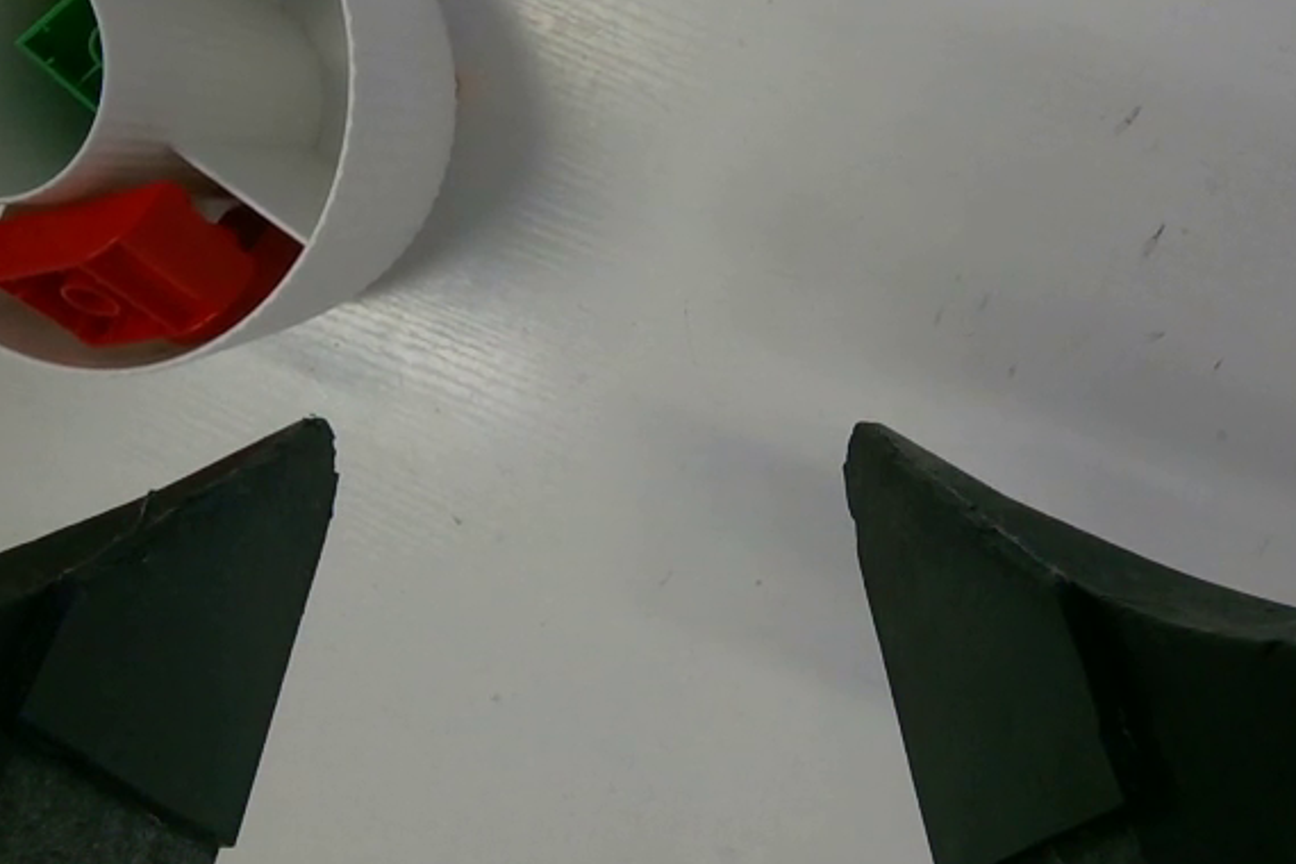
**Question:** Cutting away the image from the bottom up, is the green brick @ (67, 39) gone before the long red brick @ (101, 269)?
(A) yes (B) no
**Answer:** (B)

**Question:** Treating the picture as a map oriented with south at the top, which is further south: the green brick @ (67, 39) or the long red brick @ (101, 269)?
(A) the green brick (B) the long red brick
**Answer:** (A)

